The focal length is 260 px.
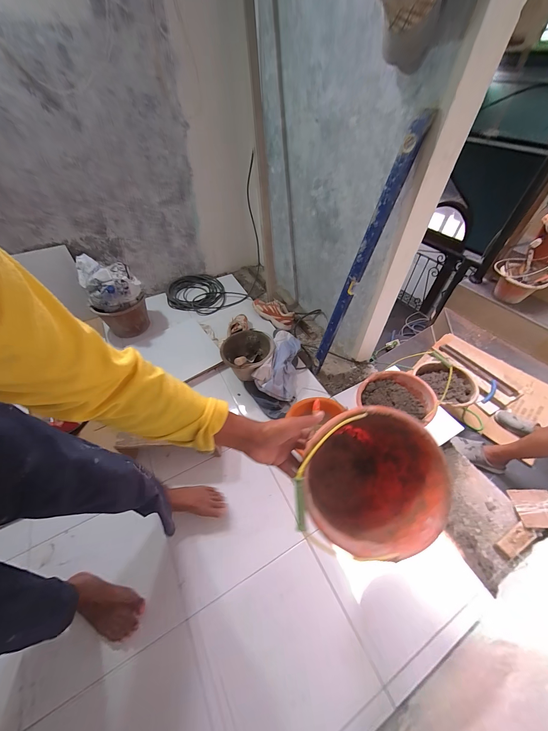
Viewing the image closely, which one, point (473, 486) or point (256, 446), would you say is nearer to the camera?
point (256, 446)

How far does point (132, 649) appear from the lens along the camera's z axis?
689mm

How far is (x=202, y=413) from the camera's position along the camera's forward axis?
1.275 feet

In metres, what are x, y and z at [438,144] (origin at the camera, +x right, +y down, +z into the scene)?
(0.429, -0.574, 0.666)

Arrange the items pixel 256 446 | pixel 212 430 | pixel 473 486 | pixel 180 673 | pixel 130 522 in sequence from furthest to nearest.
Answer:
1. pixel 473 486
2. pixel 130 522
3. pixel 180 673
4. pixel 256 446
5. pixel 212 430

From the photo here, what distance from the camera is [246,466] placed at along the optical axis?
0.98 metres

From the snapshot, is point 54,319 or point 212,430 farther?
point 212,430

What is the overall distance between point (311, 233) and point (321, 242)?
0.07 m

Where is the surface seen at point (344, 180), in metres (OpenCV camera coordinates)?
(0.278, -0.732, 1.011)

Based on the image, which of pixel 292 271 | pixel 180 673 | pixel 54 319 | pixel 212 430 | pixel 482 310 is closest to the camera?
pixel 54 319

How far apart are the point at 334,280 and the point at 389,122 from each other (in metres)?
0.60

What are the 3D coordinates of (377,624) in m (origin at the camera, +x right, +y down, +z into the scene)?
(0.284, 0.713, 0.705)

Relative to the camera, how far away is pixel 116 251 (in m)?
1.48

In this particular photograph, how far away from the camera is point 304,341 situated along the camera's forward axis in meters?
1.49

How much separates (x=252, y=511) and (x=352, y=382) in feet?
2.50

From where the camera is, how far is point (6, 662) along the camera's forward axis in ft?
2.36

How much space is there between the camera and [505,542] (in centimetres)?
87.0

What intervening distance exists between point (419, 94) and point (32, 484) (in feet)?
3.97

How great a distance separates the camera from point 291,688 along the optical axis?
64.8cm

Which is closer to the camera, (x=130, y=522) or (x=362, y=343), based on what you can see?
(x=130, y=522)

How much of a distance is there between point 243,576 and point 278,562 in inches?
4.49

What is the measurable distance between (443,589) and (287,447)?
0.73 meters

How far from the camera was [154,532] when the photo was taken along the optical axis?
0.88 m
